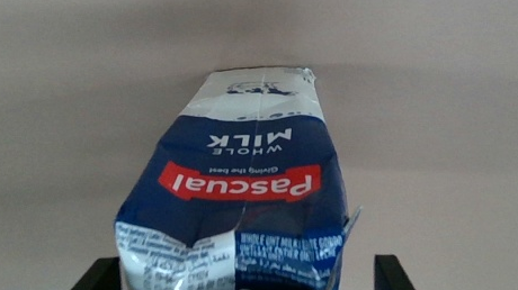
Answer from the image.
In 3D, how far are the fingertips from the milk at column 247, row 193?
~3.9 cm.
